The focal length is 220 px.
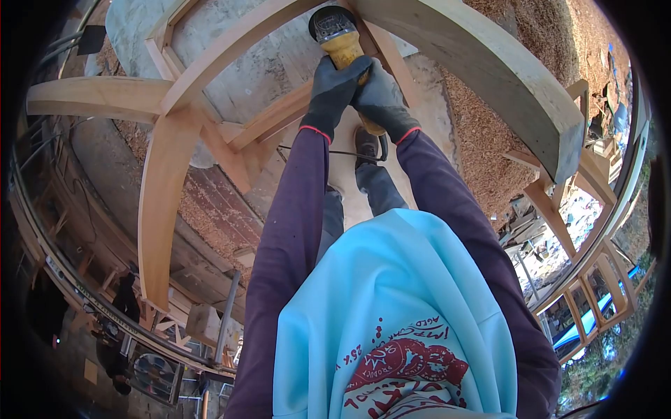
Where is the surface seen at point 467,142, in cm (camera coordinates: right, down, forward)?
(68.8, -33.9, 94.6)

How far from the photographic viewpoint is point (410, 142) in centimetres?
29.9

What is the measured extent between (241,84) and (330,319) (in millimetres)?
518

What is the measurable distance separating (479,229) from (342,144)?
2.544ft

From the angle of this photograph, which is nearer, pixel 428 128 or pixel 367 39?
pixel 367 39

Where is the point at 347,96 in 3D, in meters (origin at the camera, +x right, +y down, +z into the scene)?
(0.016, -0.163, 0.291)

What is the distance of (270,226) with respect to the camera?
0.881ft

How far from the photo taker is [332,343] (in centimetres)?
15.2

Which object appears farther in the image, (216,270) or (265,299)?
(216,270)

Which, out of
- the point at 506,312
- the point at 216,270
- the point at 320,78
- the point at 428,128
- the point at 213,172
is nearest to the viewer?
the point at 506,312

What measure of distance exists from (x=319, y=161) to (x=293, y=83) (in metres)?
0.270

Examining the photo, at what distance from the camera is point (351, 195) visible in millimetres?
1100

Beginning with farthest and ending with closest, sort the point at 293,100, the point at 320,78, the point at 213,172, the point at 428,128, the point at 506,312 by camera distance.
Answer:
the point at 213,172 > the point at 428,128 > the point at 293,100 > the point at 320,78 > the point at 506,312

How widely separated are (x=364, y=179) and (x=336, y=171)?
0.245m

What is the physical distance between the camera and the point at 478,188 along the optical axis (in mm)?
1138

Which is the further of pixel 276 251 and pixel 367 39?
pixel 367 39

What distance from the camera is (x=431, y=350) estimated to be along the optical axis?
0.414 ft

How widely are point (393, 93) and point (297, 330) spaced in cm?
34.5

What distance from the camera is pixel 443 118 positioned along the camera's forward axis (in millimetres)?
836

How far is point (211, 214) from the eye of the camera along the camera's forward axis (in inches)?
44.48

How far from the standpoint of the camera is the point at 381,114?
0.309 metres

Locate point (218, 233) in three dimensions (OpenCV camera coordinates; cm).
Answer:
(-76.7, 17.6, 123.5)

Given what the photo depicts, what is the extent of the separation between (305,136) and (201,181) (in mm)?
978
